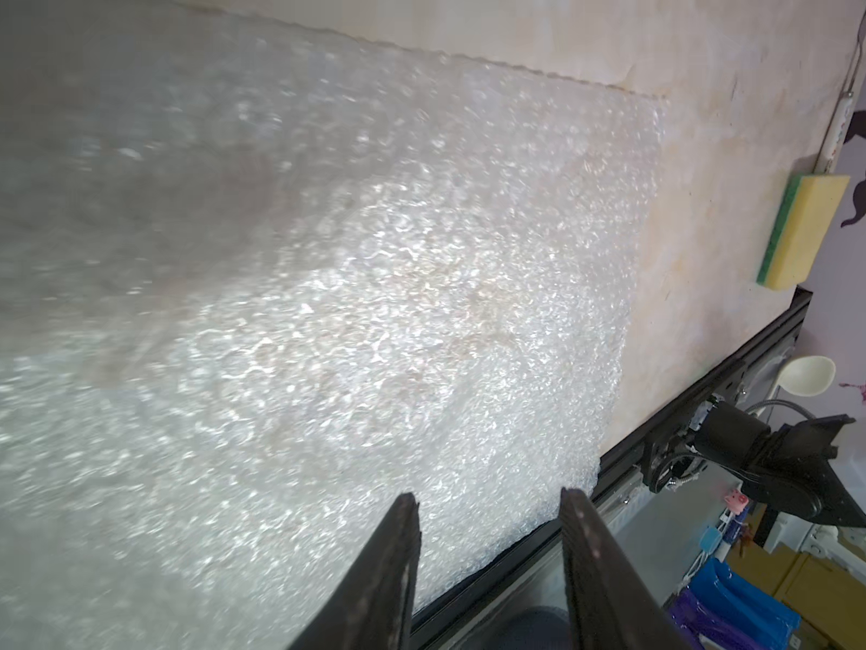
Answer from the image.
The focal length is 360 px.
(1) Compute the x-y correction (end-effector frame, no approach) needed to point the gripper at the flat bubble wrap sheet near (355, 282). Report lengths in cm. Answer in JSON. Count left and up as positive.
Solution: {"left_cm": 5.4, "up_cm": 3.0}
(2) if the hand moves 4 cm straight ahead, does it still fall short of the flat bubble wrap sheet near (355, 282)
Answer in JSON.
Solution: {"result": true}
